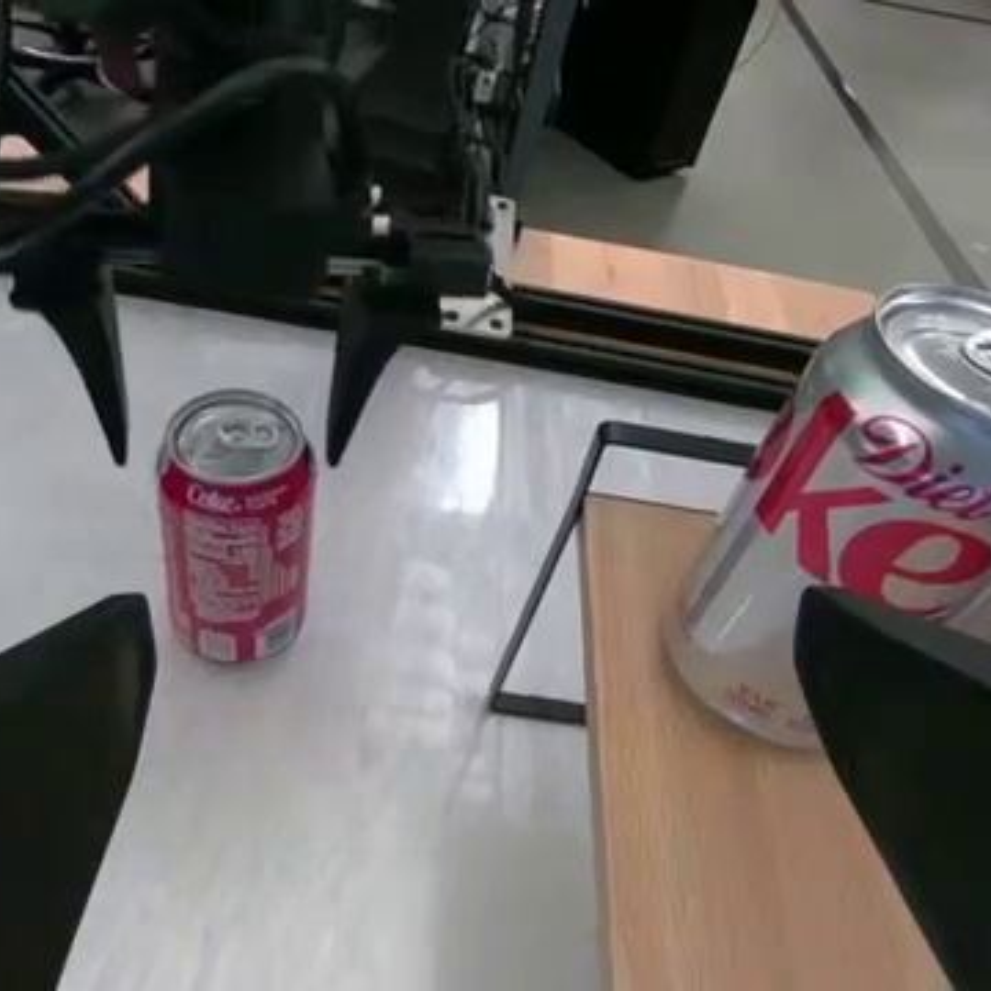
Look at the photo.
[request] Which side of the red Coca-Cola can located at (235, 455), left or right, should a spoon go if it must sit between the red Coca-Cola can located at (235, 455) and the silver Diet Coke can located at (956, 417) in the picture?
[reply] right
[request] Poking the silver Diet Coke can located at (956, 417) so it moves away from the image's vertical centre line: right or left side?
[reply] left
[request] If something moved straight from the lens to each object at the same pace, which trip, to the silver Diet Coke can located at (956, 417) or the red Coca-Cola can located at (235, 455), would be slower?
[reply] the red Coca-Cola can
